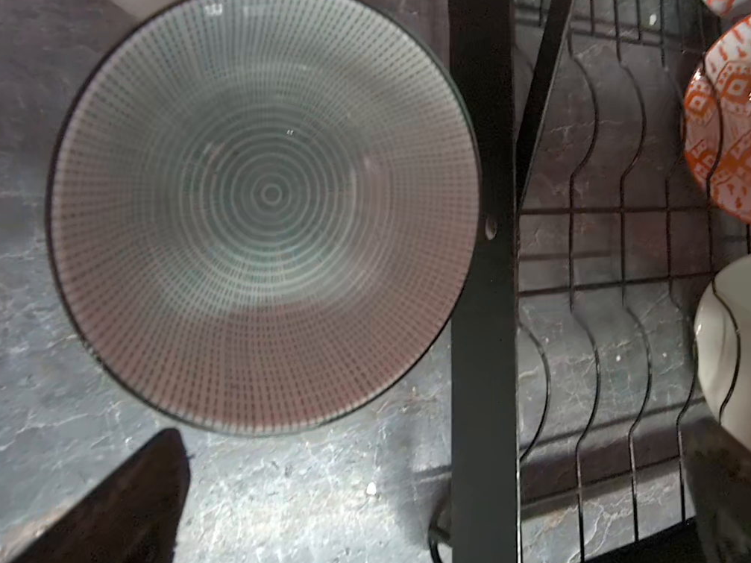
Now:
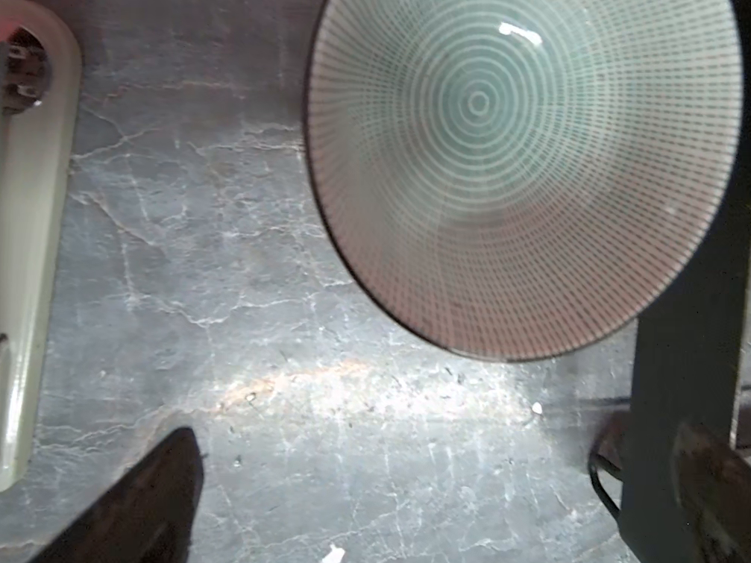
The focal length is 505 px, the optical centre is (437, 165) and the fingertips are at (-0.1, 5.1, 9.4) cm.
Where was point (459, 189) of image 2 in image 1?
[255, 275]
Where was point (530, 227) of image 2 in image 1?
[325, 304]
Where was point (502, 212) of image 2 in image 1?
[299, 292]
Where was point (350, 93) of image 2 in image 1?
[117, 195]
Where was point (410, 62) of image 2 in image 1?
[197, 161]
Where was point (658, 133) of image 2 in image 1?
[426, 209]
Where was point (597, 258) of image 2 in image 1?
[379, 325]
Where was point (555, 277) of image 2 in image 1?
[341, 347]
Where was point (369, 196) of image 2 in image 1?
[143, 291]
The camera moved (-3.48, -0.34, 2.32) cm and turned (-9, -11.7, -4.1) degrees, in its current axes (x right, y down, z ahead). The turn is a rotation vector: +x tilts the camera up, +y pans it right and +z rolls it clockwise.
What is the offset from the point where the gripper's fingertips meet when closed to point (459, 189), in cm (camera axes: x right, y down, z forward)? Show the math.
Same point in image 1: (255, 275)
Lens distortion: small
Without the rotation = (255, 275) rotated by (9, 11.7, 4.1) degrees = (363, 182)
Parallax in x = 363 - 459 = -96 px
Pixels from centre = 363 - 437 = -74 px
Depth = (focal length · move right - pixels from centre · move ahead) / parallax = (505 · (-3.48) - (-74) · 2.32) / (-96) = (-1757.4 - (-171.68)) / (-96) = -1585.72 / (-96) = 16.5 cm
Right of the camera = (x - centre x) · depth / focal length = (459 - 437) · 16.5 / 505 = 0.7 cm
Down from the camera = (y - centre y) · depth / focal length = (189 - 165) · 16.5 / 505 = 0.8 cm
From the fingertips = (right, down, depth) - fingertips = (0.7, 0.8, 16.5) - (-0.1, 5.1, 9.4) = (0.8, -4.3, 7.1) cm
Between the fingers? no
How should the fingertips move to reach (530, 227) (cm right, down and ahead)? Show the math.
Same point in image 1: (325, 304)
Lens distortion: small
Without the rotation = (325, 304) rotated by (9, 11.7, 4.1) degrees = (425, 215)
Parallax in x = 425 - 530 = -105 px
Pixels from centre = 425 - 437 = -12 px
Depth = (focal length · move right - pixels from centre · move ahead) / parallax = (505 · (-3.48) - (-12) · 2.32) / (-105) = (-1757.4 - (-27.84)) / (-105) = -1729.56 / (-105) = 16.5 cm
Right of the camera = (x - centre x) · depth / focal length = (530 - 437) · 16.5 / 505 = 3.0 cm
Down from the camera = (y - centre y) · depth / focal length = (227 - 165) · 16.5 / 505 = 2.0 cm
From the fingertips = (right, down, depth) - fingertips = (3.0, 2.0, 16.5) - (-0.1, 5.1, 9.4) = (3.1, -3.1, 7.1) cm
Between the fingers? no
